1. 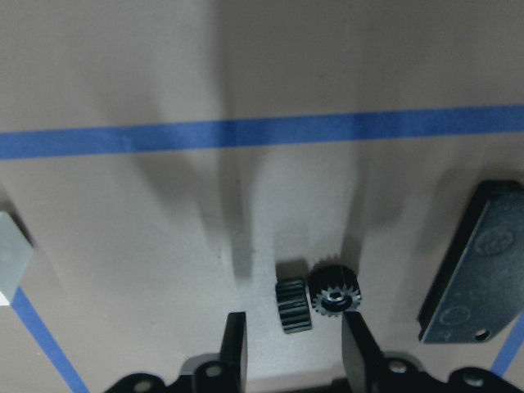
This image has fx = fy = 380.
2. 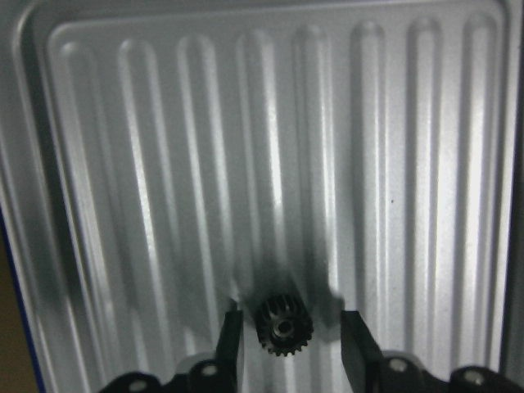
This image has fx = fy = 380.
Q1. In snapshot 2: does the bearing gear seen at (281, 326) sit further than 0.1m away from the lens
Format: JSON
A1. {"answer": true}

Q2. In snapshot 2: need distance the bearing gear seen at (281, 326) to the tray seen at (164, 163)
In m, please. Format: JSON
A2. {"answer_m": 0.077}

